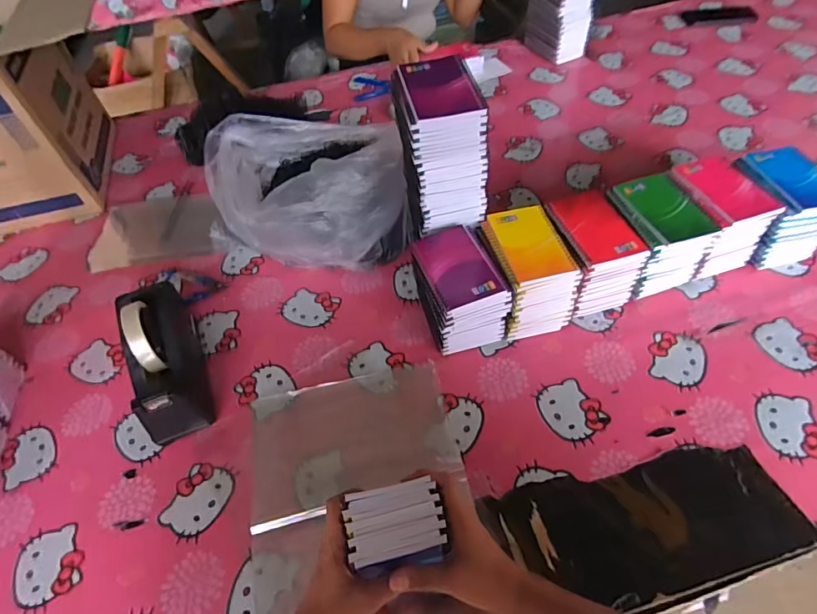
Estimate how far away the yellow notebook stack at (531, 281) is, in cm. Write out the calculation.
Edges: (519, 208), (549, 333)
Actual span ≈ 18.0 cm
Span in pixels = √((549 − 519)² + (333 − 208)²) = 129 px
Focal length ≈ 480 px
Depth = focal length × actual span ÷ span in pixels = 480 × 18.0 ÷ 129 = 67.0 cm
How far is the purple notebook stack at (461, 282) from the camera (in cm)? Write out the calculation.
Edges: (441, 229), (484, 346)
Actual span ≈ 17.2 cm
Span in pixels = √((484 − 441)² + (346 − 229)²) = 125 px
Depth = focal length × actual span ÷ span in pixels = 480 × 17.2 ÷ 125 = 66.0 cm
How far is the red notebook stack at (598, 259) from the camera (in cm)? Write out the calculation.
Edges: (588, 191), (617, 308)
Actual span ≈ 17.2 cm
Span in pixels = √((617 − 588)² + (308 − 191)²) = 121 px
Depth = focal length × actual span ÷ span in pixels = 480 × 17.2 ÷ 121 = 68.2 cm
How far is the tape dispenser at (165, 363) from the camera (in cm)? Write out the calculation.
Edges: (147, 285), (180, 438)
Actual span ≈ 20.7 cm
Span in pixels = √((180 − 147)² + (438 − 285)²) = 157 px
Depth = focal length × actual span ÷ span in pixels = 480 × 20.7 ÷ 157 = 63.3 cm
